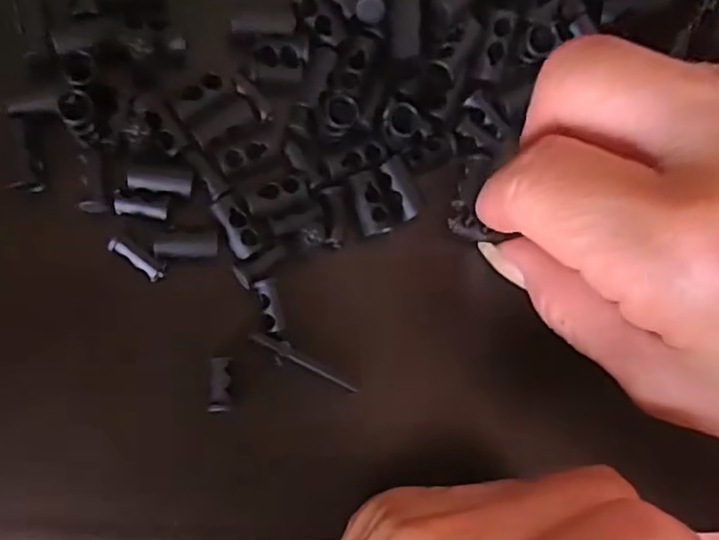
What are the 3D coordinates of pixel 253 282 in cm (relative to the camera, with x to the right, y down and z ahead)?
(-3.1, 0.5, 17.6)

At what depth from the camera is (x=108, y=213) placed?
6.78 inches

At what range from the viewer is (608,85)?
5.86 inches

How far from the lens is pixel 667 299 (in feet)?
0.408

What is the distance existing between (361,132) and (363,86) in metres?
0.013

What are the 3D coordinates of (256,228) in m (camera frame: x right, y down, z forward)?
(-0.030, -0.011, 0.177)

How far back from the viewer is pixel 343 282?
7.40 inches

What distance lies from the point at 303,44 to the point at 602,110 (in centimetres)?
8.6

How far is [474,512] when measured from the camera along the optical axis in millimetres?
137

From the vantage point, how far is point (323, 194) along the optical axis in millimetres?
185

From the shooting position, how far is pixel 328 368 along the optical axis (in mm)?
179

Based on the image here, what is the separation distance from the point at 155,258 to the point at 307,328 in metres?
0.048

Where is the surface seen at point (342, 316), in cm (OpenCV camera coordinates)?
(-0.6, 1.5, 18.7)

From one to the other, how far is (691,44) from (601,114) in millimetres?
84

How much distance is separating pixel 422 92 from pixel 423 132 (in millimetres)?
11

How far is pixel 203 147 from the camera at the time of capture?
0.584 ft

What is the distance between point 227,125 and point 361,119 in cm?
3.9

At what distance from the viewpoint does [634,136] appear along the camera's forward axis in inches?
5.68
